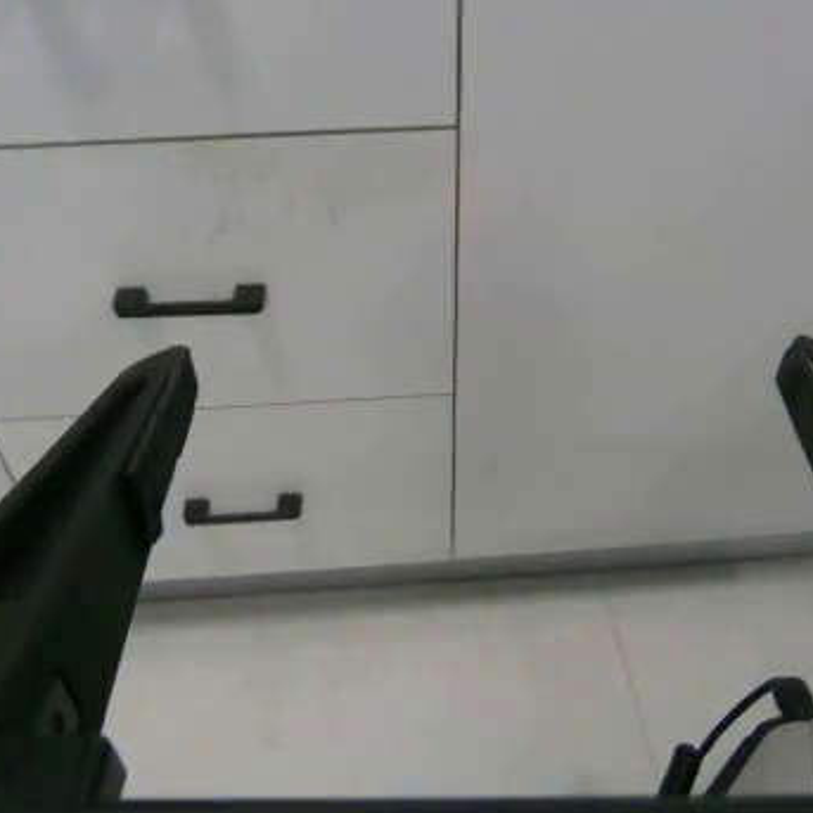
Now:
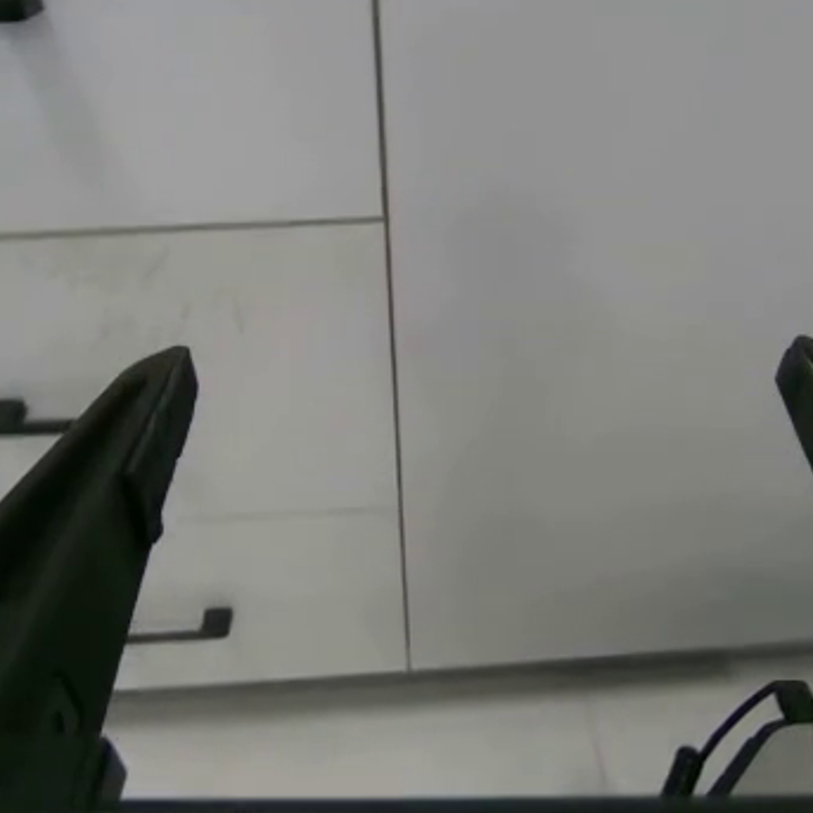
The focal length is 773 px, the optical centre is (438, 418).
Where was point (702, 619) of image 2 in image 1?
[709, 511]
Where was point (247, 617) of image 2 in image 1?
[316, 502]
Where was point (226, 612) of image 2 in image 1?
[297, 497]
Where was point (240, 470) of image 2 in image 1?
[320, 357]
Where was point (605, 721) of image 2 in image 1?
[622, 614]
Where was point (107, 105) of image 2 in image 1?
[243, 28]
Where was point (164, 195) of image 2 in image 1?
[281, 105]
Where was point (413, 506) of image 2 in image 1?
[464, 393]
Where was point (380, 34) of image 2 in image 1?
out of view
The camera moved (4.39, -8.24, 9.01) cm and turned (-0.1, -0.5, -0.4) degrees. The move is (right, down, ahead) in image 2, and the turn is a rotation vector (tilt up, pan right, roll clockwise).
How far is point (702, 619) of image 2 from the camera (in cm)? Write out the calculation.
Same point in image 1: (709, 511)
Lens distortion: small
Without the rotation = (709, 511) rotated by (0.1, 0.5, 0.4) degrees = (716, 512)
Parallax in y = 512 - 619 = -107 px
Pixels from centre = 512 - 418 = 94 px
Depth = (focal length * move down - pixels from centre * move ahead) / parallax = (773 * (-8.24) - 94 * 9.01) / (-107) = (-6369.52 - 846.94) / (-107) = -7216.46 / (-107) = 67.4 cm
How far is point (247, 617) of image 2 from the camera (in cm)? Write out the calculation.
Same point in image 1: (316, 502)
Lens distortion: small
Without the rotation = (316, 502) rotated by (0.1, 0.5, 0.4) degrees = (322, 500)
Parallax in y = 500 - 617 = -117 px
Pixels from centre = 500 - 418 = 82 px
Depth = (focal length * move down - pixels from centre * move ahead) / parallax = (773 * (-8.24) - 82 * 9.01) / (-117) = (-6369.52 - 738.82) / (-117) = -7108.34 / (-117) = 60.8 cm
